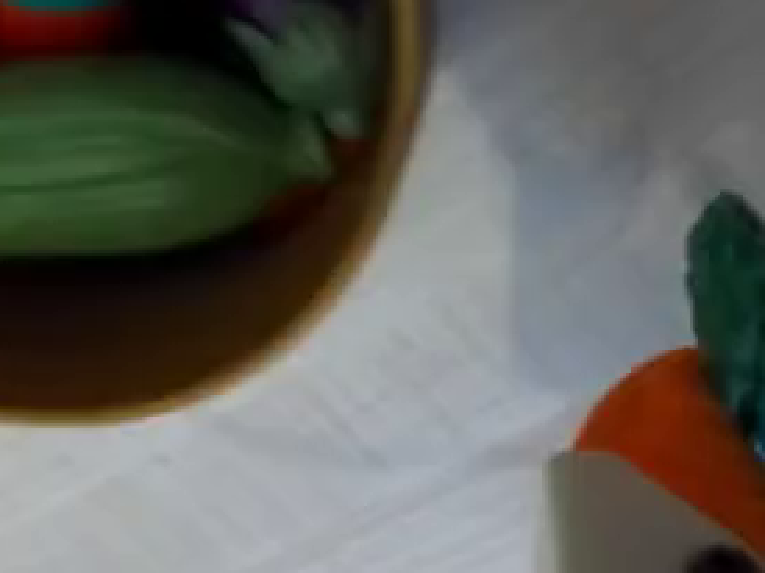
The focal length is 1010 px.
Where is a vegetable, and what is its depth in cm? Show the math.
Pixel: (59, 159)
Edge pixels: (49, 61), (62, 255)
Apparent span = sqrt((62 - 49)^2 + (255 - 61)^2) = 194 px
Real span: about 3.5 cm
Depth = focal length * real span / apparent span = 1010 * 3.5 / 194 = 18.2 cm
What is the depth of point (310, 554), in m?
0.307
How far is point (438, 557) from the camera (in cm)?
30.4
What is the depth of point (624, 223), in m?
0.250
